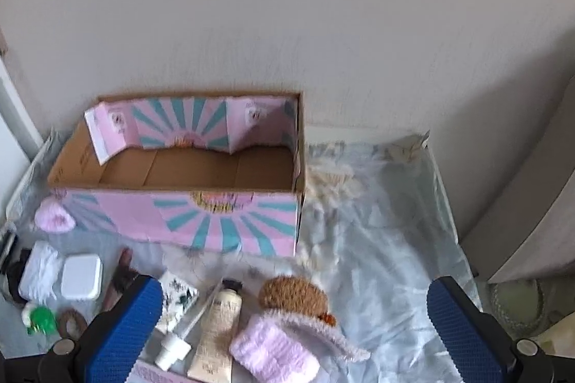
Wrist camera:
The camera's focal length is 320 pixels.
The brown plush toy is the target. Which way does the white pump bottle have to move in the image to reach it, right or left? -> right
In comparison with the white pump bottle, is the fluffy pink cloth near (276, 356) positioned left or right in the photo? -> right
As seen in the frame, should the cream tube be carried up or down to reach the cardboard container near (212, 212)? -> up
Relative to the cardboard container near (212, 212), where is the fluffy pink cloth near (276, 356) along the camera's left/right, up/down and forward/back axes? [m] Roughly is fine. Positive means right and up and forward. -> [0.06, -0.12, -0.05]
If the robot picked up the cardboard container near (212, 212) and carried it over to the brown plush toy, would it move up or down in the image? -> down
